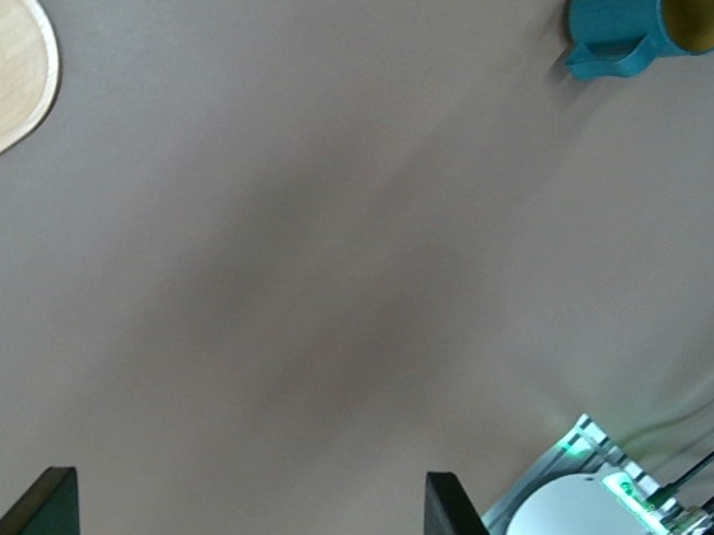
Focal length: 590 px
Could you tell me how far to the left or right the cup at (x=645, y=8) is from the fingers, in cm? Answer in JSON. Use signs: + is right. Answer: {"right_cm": 26.6}
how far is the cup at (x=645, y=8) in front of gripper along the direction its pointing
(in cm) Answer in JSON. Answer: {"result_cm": 27.8}
